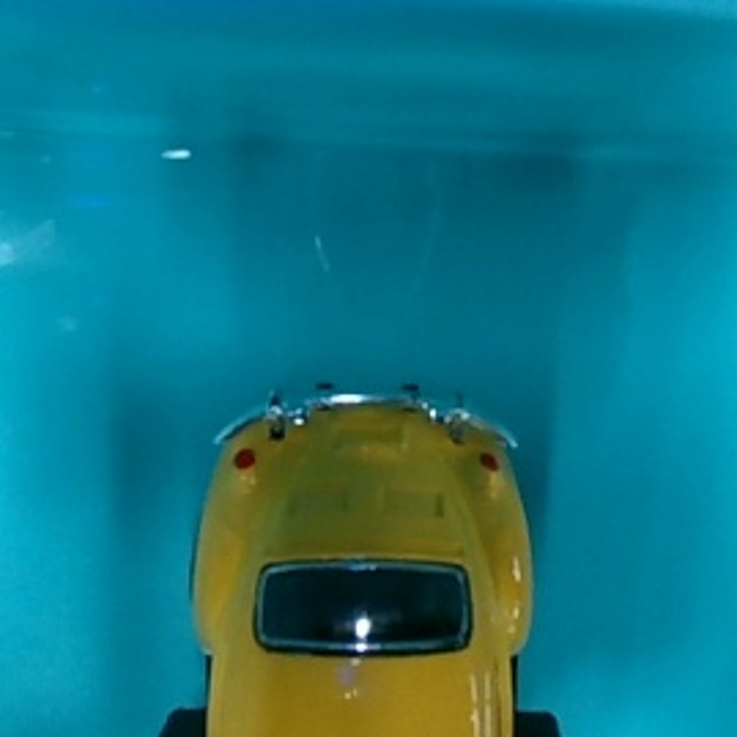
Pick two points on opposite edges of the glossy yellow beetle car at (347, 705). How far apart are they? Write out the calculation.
Actual size ~ 3.7 cm
Edges: (209, 705), (513, 705)
Size in pixels = 513 - 209 = 304 px
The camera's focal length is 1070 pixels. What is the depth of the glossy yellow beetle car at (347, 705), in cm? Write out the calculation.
Distance from the camera = focal length * actual size / size in pixels = 1070 * 3.7 / 304 = 13.0 cm
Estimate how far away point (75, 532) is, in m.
0.16
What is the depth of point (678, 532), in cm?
19.4
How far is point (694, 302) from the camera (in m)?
0.19
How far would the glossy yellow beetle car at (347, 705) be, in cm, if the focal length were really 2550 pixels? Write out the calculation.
Distance from the camera = focal length * actual size / size in pixels = 2550 * 3.7 / 304 = 31.0 cm
